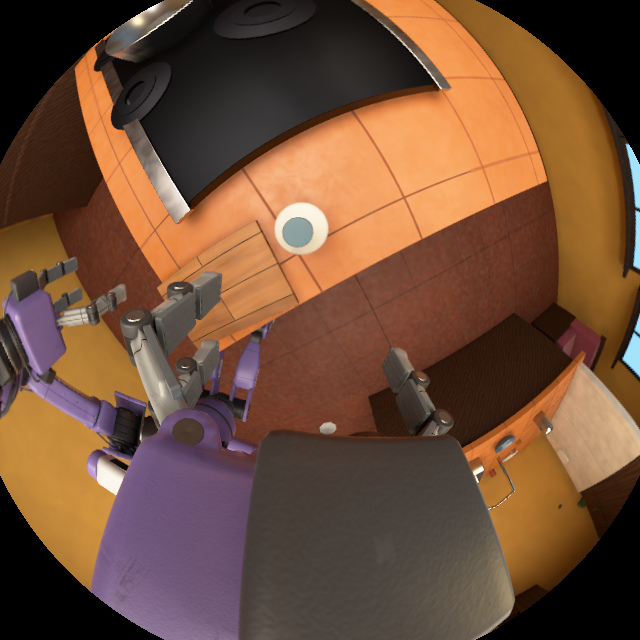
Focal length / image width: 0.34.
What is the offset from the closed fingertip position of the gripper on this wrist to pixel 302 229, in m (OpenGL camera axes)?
(-0.011, 0.124, -0.088)

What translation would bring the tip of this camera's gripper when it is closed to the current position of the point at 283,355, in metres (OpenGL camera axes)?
(-0.285, -0.272, -1.549)

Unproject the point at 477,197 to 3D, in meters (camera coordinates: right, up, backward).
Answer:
(0.416, 0.323, -0.392)

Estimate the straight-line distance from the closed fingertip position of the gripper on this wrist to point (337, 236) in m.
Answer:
0.36

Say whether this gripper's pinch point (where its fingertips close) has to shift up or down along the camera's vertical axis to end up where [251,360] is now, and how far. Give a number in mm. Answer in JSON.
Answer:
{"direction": "down", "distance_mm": 171}

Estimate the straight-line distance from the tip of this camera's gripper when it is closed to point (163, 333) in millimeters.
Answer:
98

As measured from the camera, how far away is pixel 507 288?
146.7 cm

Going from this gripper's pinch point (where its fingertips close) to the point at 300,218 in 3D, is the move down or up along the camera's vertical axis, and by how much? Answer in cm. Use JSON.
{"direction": "up", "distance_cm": 13.6}

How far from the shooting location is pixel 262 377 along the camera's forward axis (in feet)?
5.94

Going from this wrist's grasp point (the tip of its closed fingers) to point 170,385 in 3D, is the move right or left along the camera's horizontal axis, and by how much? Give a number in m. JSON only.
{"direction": "left", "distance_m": 0.030}

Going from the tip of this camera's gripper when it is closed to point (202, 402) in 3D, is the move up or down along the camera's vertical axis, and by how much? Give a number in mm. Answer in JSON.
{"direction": "down", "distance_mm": 294}

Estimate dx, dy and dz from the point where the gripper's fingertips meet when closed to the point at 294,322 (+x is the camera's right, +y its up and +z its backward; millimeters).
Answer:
(-177, -3, -1413)

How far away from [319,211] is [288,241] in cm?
9.2

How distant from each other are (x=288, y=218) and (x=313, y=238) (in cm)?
4.7

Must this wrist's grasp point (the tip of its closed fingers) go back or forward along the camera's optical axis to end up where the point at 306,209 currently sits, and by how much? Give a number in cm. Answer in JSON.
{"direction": "forward", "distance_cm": 13.3}

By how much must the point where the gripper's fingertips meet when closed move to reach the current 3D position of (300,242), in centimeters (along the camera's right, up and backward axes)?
(-1.3, 11.0, -9.6)

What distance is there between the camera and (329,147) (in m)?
0.35

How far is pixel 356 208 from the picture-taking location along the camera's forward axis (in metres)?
0.42

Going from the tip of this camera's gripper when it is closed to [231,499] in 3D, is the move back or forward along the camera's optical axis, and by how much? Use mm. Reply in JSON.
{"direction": "back", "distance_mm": 127}
